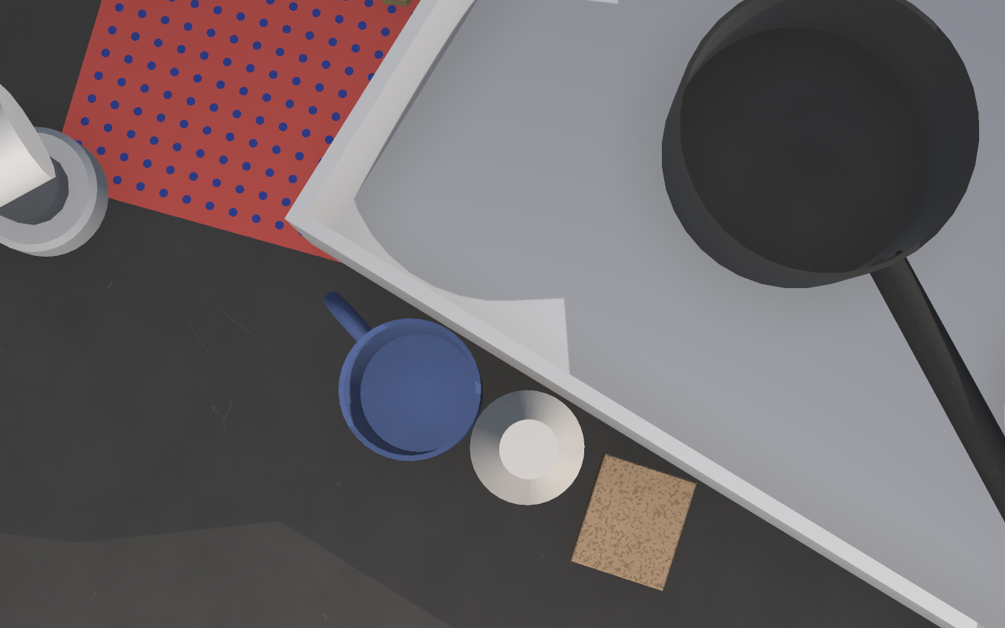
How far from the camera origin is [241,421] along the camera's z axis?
0.954m

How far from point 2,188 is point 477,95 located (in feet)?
0.976

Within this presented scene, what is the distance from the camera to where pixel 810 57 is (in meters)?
0.962

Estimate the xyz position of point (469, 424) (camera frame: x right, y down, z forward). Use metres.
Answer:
(-0.018, 0.060, 0.849)

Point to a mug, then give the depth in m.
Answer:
(406, 385), 0.952 m

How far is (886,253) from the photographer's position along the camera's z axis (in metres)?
0.929

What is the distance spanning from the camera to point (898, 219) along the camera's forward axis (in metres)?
0.955

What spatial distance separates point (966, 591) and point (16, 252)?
61.7 centimetres

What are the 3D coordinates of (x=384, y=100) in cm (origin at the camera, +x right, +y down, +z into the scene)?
(-6.6, -11.9, 86.8)

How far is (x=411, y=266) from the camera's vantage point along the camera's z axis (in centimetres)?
95.6

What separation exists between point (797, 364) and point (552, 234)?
17.0cm

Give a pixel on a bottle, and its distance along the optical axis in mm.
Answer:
(527,447), 779 mm

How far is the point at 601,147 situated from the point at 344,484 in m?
0.261

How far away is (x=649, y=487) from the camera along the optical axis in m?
0.929

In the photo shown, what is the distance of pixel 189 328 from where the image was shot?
958mm

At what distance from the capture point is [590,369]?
3.124 ft
